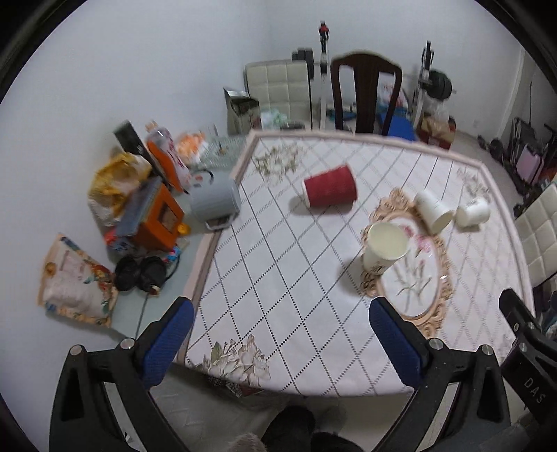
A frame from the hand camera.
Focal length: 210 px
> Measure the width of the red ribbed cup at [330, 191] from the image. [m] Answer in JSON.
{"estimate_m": 0.106}
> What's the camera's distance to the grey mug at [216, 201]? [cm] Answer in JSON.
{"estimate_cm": 43.5}
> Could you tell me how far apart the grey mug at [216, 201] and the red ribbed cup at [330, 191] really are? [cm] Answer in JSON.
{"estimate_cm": 23.8}
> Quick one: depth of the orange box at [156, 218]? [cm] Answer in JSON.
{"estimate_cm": 40.2}
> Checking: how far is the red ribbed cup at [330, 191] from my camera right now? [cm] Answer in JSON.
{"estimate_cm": 42.3}
